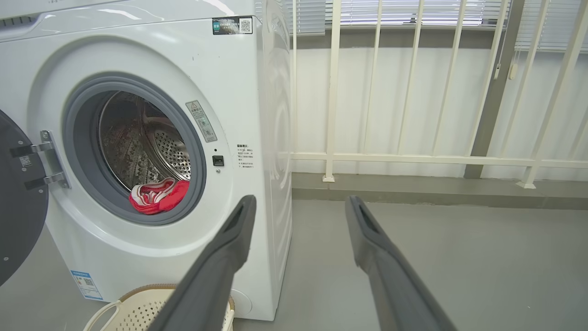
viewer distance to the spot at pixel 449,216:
1.16 m
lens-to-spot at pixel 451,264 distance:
0.84 m
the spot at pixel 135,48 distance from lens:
0.40 m
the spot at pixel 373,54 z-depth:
1.25 m
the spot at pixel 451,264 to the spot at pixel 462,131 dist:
0.94 m
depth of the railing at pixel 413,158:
1.36 m
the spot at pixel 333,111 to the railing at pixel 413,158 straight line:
0.57 m
